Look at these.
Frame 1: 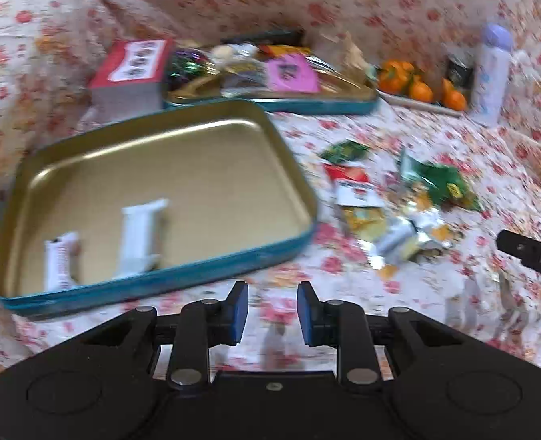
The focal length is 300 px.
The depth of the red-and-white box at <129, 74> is thirty-three centimetres.
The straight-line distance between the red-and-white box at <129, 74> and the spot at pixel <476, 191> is forty-eight centimetres.
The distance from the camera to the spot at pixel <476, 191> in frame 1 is thirty-two centimetres.
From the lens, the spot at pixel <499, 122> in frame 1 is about forty-three centimetres away.
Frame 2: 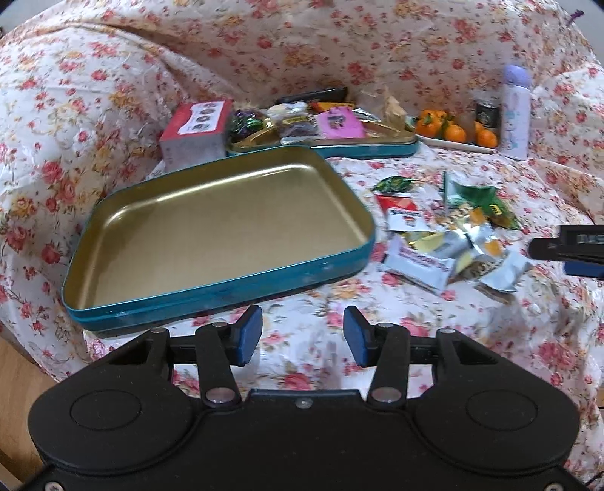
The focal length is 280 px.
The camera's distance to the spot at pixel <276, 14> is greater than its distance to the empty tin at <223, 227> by five centimetres.
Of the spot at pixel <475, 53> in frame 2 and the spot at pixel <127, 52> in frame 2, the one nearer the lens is the spot at pixel <127, 52> in frame 2.
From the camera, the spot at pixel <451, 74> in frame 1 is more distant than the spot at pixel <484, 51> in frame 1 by eight centimetres.
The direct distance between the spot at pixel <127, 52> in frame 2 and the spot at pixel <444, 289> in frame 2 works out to fifty-five centimetres.
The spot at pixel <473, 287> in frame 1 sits twenty-three centimetres from the camera.
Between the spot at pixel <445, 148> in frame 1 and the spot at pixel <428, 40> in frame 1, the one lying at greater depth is the spot at pixel <428, 40> in frame 1.
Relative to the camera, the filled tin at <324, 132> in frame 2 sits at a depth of thirty-nine centimetres.
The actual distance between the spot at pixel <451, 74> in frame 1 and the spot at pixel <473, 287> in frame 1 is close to forty-two centimetres.
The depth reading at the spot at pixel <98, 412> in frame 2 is four centimetres.
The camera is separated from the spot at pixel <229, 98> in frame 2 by forty-five centimetres.
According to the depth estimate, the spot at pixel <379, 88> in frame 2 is forty-nine centimetres from the camera.
